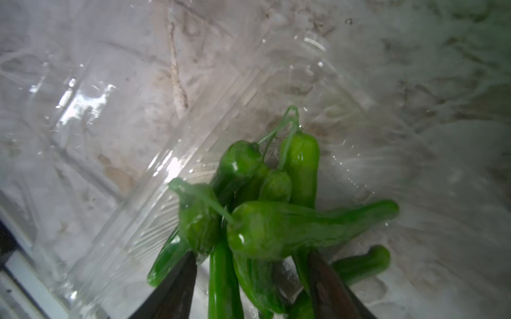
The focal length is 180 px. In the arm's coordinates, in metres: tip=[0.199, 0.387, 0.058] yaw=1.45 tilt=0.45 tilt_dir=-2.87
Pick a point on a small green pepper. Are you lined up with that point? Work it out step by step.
Small green pepper: at (355, 268)
Where the gripper would land: (253, 260)
Offset right in the image ≈ 0.060 m
Offset up in the image ≈ -0.013 m
Image right, in the arm's axes = (cos(yaw), sin(yaw)) = (cos(1.45), sin(1.45)) = (0.121, 0.993)
Image up, in the arm's axes = (-sin(yaw), cos(yaw)) = (-0.993, 0.121)
Move = offset right × image right + offset up × image up = 0.060 × (0.121, 0.993) + (-0.013) × (-0.993, 0.121) = (0.020, 0.058) m
Target = tip + move = (0.199, 0.387) + (0.020, 0.058) = (0.219, 0.445) m
Length of the move = √(0.020² + 0.058²) = 0.061 m
Lined up (within 0.02 m)? 0.061 ≥ 0.02, so no
